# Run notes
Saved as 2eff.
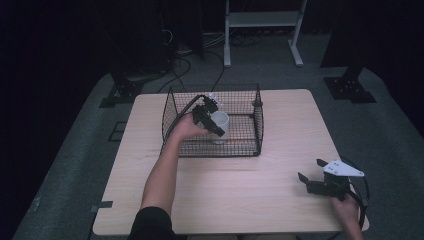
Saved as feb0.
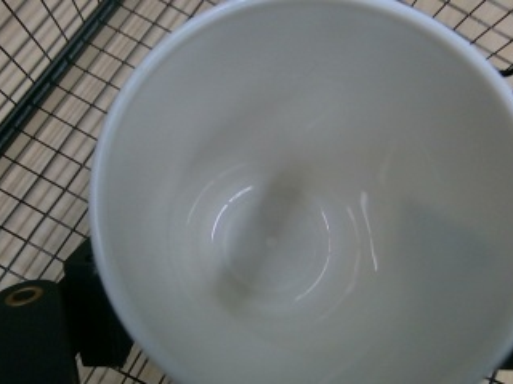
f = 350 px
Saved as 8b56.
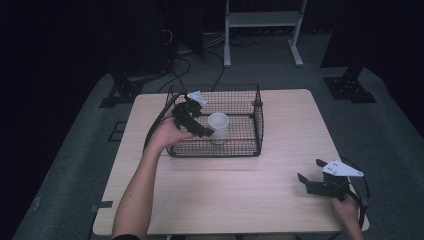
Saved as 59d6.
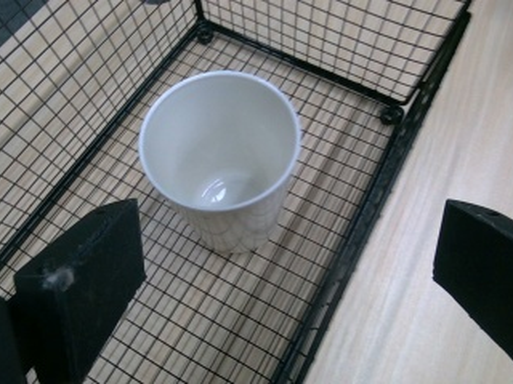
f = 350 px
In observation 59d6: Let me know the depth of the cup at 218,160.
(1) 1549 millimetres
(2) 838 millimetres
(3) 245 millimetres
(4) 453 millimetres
(3)
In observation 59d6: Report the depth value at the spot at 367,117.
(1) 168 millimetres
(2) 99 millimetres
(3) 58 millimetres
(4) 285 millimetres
(4)
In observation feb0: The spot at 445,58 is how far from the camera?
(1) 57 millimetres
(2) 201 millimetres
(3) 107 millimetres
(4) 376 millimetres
(1)
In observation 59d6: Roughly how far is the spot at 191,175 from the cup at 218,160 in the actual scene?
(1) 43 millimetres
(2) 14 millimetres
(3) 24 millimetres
(3)
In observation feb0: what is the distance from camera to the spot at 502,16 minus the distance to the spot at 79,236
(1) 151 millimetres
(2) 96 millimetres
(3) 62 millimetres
(3)
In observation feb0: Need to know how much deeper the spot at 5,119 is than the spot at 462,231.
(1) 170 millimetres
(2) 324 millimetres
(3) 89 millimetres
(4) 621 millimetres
(3)
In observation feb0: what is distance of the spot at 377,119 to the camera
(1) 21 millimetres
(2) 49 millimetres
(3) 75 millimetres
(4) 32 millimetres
(3)
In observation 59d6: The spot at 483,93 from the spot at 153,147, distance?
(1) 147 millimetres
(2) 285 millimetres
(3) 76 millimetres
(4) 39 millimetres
(2)
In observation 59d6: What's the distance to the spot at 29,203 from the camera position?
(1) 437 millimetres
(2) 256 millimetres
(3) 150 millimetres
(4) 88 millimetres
(2)
